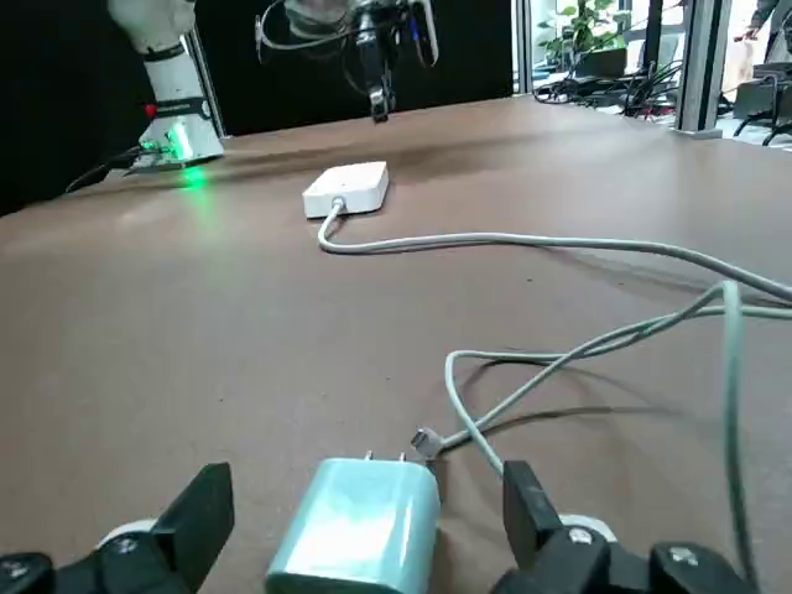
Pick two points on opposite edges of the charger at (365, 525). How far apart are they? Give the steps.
True size: about 4.4 cm
Endpoints: (288, 525), (437, 525)
Apparent size = 437 - 288 = 149 px
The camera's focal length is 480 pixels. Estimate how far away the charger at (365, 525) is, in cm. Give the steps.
Distance from the camera = focal length * true size / apparent size = 480 * 4.4 / 149 = 14.2 cm
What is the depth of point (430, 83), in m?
1.65
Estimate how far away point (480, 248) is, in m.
0.39
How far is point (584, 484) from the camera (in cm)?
16.9
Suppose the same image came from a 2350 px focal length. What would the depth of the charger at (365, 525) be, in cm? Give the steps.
Distance from the camera = focal length * true size / apparent size = 2350 * 4.4 / 149 = 69.4 cm
